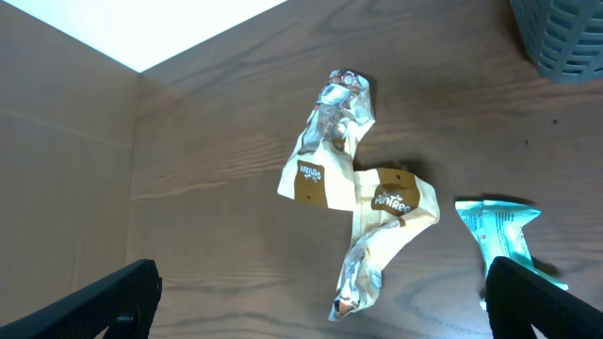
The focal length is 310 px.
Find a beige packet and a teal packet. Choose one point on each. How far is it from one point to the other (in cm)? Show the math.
Beige packet: pixel (317, 177), depth ≈ 45.0 cm
Teal packet: pixel (495, 219), depth ≈ 34.1 cm
Offset across the image ≈ 20.0 cm
Depth offset = 45.0 - 34.1 = 10.9 cm
Distance = √(offset across the image² + depth offset²) = √(20.0² + 10.9²) = 22.8 cm
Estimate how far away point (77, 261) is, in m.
0.59
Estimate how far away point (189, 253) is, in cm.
59.0
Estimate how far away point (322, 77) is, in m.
0.54
